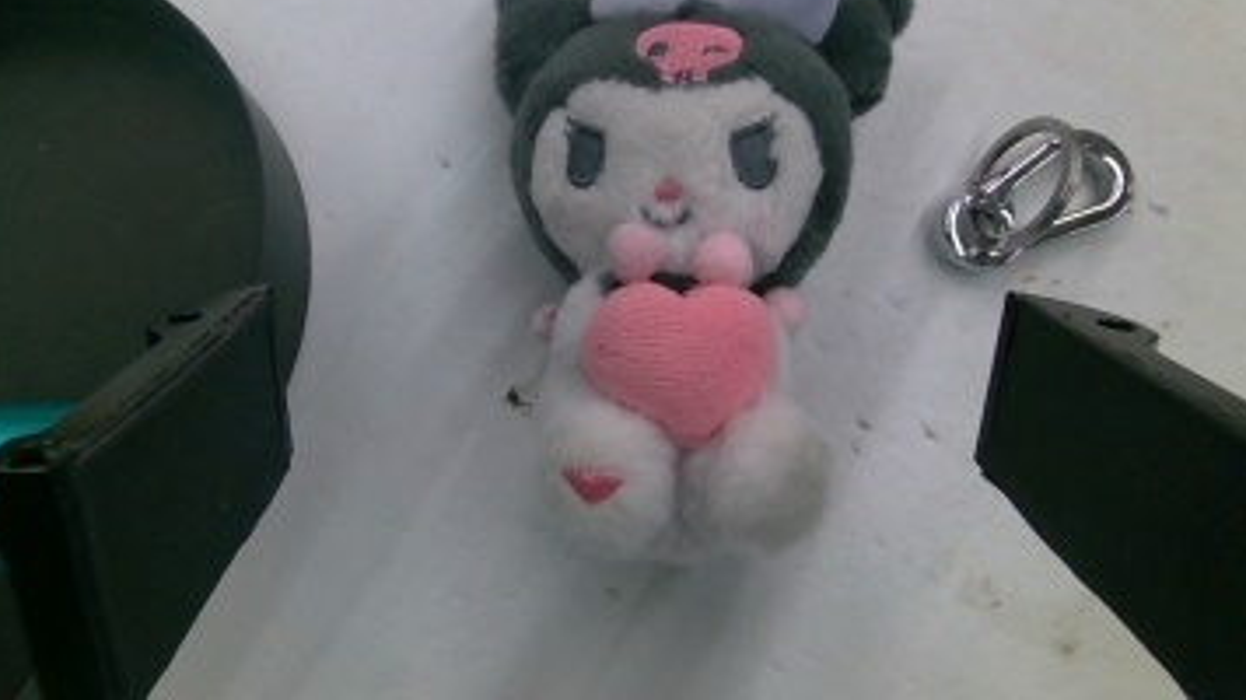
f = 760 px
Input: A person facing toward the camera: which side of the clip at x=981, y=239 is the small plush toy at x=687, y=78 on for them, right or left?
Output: right
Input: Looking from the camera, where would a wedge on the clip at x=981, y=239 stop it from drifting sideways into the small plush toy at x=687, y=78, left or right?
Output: left
